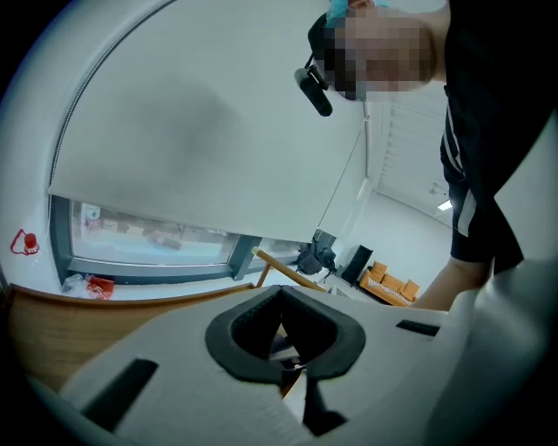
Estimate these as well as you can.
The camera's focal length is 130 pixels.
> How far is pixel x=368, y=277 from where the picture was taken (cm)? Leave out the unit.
276.7
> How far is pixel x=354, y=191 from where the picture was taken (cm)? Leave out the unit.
221.7
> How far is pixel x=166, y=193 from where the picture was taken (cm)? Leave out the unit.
32.1
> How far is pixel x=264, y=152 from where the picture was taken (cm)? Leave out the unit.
52.9
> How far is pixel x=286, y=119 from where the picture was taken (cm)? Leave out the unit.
52.8
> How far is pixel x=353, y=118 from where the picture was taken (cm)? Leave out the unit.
106.8
